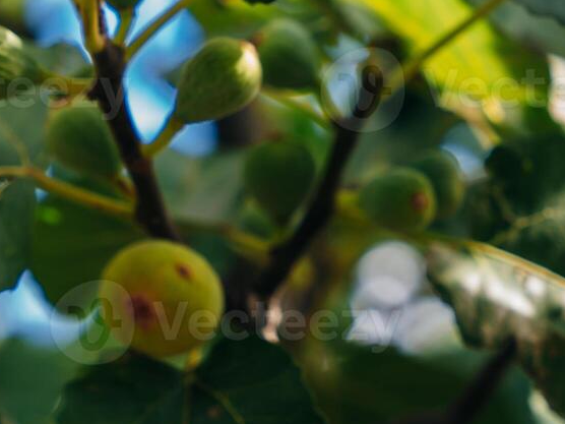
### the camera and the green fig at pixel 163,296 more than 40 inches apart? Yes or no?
no

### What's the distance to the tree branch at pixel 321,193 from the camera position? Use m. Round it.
From the lens, the tree branch at pixel 321,193 is about 0.49 meters away.

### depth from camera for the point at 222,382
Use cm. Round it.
The z-distance from the camera to the point at 222,382 is 47 centimeters.

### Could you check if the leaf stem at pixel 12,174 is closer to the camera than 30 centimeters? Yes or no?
no

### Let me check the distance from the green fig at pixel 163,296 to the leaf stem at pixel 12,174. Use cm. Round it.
The actual distance between the green fig at pixel 163,296 and the leaf stem at pixel 12,174 is close to 7 centimeters.

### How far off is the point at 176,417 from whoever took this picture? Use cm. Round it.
In this image, the depth of the point at 176,417 is roughly 46 centimeters.

